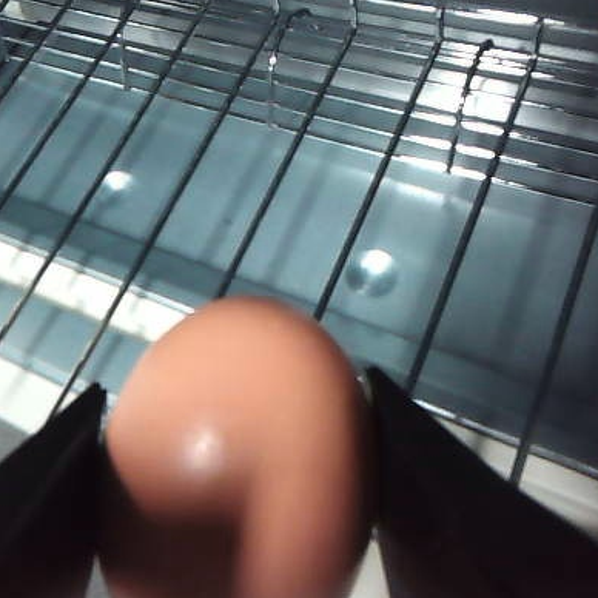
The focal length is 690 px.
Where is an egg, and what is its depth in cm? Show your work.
Position in the image: (238, 489)
Opposite edges: (107, 450), (367, 450)
Apparent span = 367 - 107 = 260 px
Physical span: about 3.8 cm
Depth = focal length * physical span / apparent span = 690 * 3.8 / 260 = 10.1 cm
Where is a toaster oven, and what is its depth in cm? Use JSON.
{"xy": [50, 114], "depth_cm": 30.2}
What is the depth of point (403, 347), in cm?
21.5
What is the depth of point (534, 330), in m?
0.213
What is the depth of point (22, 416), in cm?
23.5
